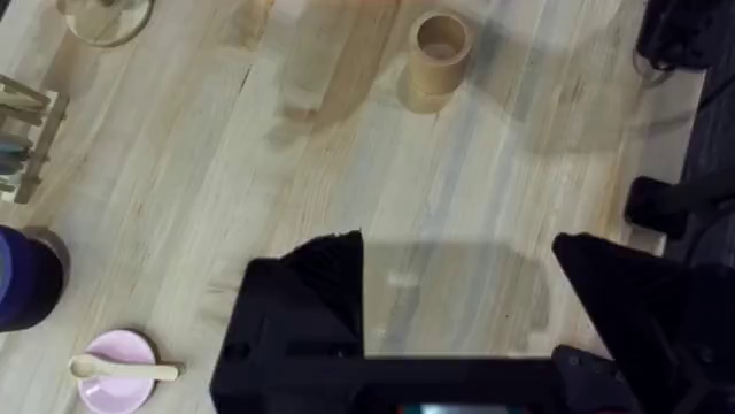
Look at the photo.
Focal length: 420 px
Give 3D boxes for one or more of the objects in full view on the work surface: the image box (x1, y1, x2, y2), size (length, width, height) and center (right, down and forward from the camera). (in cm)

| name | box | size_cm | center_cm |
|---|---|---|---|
| wooden cup | [409, 12, 472, 95] | [6.1, 5.3, 6.1] | [6.9, -14.6, 41.1] |

